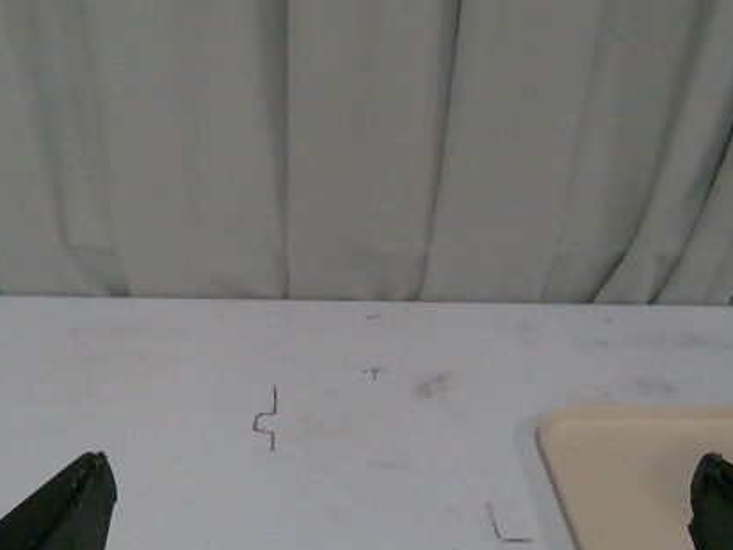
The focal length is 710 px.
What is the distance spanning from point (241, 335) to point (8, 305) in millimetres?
220

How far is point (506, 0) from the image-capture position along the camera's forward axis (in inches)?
19.04

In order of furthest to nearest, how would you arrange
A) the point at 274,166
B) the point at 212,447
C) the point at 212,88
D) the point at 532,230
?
1. the point at 532,230
2. the point at 274,166
3. the point at 212,88
4. the point at 212,447

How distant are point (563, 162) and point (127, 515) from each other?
15.67 inches

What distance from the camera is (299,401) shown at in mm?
514

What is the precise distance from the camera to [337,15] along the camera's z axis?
0.481 meters

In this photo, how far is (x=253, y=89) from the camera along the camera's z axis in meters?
0.512

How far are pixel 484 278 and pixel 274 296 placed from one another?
18.3 centimetres

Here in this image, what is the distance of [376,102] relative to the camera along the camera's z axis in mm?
518

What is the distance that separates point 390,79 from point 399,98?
0.63 inches

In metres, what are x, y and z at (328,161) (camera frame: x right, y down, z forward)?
(-0.029, -0.086, 0.541)

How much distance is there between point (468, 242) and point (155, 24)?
292 mm

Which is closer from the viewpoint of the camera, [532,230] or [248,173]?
[248,173]

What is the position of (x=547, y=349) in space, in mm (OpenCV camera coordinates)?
(148, 62, 591)

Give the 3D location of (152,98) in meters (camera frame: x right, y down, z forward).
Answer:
(-0.154, -0.126, 0.506)

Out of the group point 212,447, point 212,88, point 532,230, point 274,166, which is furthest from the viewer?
point 532,230

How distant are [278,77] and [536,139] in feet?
0.643

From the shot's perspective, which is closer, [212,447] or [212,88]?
[212,447]

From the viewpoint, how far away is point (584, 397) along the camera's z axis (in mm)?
533

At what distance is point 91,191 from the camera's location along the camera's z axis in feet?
1.823

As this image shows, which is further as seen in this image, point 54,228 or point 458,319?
point 458,319

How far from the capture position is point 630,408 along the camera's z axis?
51.3 cm

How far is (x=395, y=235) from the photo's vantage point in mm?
589
